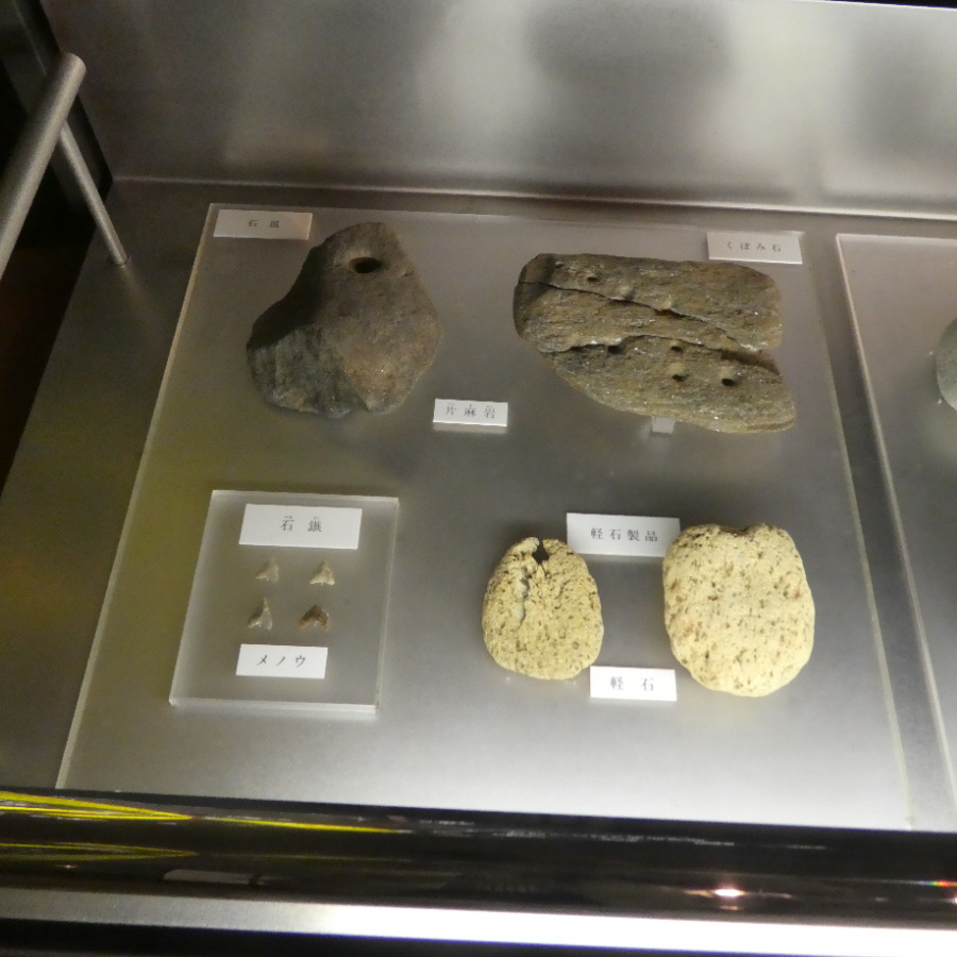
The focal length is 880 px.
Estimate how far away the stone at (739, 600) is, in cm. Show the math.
Endpoints: (756, 524), (756, 697)
Real size ≈ 11.5 cm
Size in the image = 697 - 524 = 173 px
Depth = focal length · real size / size in the image = 880 · 11.5 / 173 = 58.5 cm
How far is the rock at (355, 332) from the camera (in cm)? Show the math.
Endpoints: (344, 228), (344, 415)
Real size ≈ 14.3 cm
Size in the image = 415 - 228 = 187 px
Depth = focal length · real size / size in the image = 880 · 14.3 / 187 = 67.3 cm
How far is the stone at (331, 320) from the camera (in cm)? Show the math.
Endpoints: (345, 228), (345, 415)
Real size ≈ 14.4 cm
Size in the image = 415 - 228 = 187 px
Depth = focal length · real size / size in the image = 880 · 14.4 / 187 = 67.8 cm
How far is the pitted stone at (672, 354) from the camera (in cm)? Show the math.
Endpoints: (513, 319), (782, 335)
Real size ≈ 21.0 cm
Size in the image = √((782 - 513)² + (335 - 319)²) = 269 px
Depth = focal length · real size / size in the image = 880 · 21.0 / 269 = 68.7 cm
